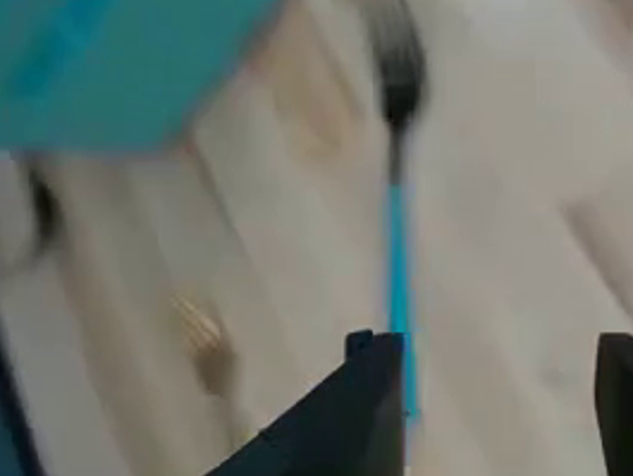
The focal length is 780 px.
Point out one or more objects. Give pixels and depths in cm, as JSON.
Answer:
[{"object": "blue-handled fork", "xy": [397, 271], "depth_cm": 30.4}]

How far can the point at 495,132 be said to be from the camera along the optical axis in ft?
0.92

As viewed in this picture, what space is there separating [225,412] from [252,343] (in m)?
0.04

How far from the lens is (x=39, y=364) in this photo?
45.7cm

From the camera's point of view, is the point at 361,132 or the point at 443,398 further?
the point at 361,132

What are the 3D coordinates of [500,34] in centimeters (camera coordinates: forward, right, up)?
(28.0, 6.8, 7.5)

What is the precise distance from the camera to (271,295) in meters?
0.35

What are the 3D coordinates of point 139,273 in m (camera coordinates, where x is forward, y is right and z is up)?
(0.406, -0.086, -0.018)

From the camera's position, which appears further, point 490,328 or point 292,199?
point 292,199

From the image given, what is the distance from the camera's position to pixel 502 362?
271mm

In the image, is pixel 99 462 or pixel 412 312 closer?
pixel 412 312

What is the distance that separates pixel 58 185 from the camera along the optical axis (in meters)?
0.46

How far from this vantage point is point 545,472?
0.845 ft

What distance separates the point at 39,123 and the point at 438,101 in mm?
157

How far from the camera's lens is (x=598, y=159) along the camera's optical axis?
0.829ft

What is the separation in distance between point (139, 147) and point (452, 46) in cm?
15.8

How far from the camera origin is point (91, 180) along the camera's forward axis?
0.44m

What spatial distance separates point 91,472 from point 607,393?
36.8cm
